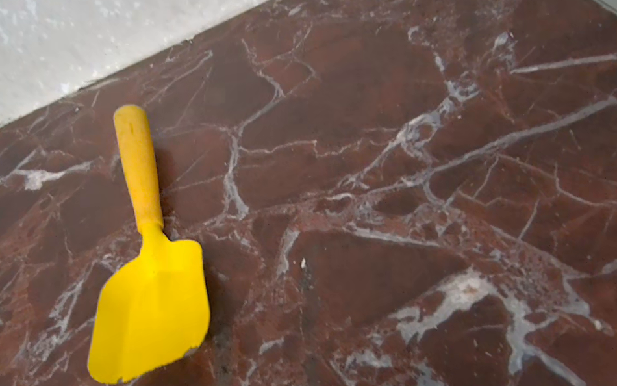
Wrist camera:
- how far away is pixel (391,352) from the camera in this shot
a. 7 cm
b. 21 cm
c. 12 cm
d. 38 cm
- b
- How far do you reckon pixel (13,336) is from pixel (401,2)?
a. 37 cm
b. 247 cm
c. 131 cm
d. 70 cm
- a
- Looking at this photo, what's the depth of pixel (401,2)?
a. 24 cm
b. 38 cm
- b
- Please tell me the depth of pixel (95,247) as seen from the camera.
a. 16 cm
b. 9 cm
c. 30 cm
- c
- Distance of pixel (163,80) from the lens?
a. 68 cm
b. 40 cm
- b
